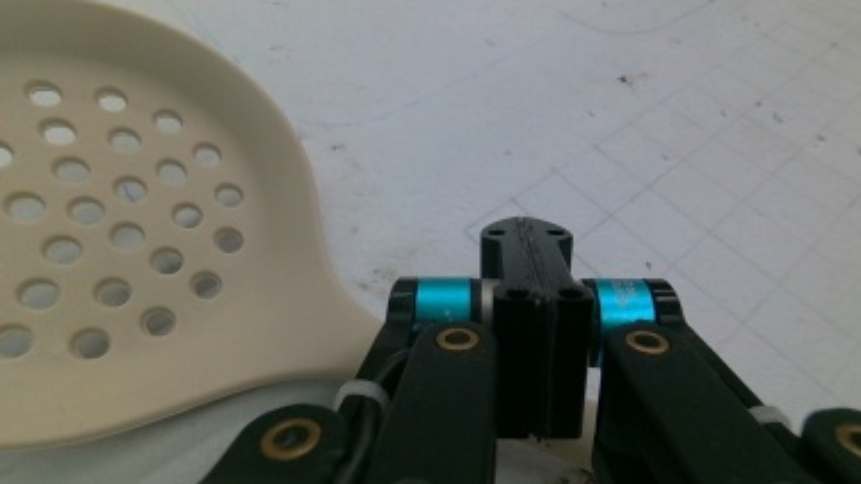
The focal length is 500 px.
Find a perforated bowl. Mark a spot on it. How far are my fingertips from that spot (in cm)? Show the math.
Where the fingertips would meet: pixel (515, 270), depth: about 11.4 cm
Perforated bowl: pixel (167, 300), depth: about 10.0 cm
Ahead = object depth - fingertip depth = 10.0 - 11.4 = -1.4 cm
Right of the fingertips: about -7.2 cm
Down from the fingertips: about 0.5 cm
Straight-line distance = sqrt(ahead^2 + right^2 + down^2) = sqrt((-1.4)^2 + (-7.2)^2 + 0.5^2) = 7.4 cm
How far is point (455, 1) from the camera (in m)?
0.226
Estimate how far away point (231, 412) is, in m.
0.102
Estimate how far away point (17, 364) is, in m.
0.086
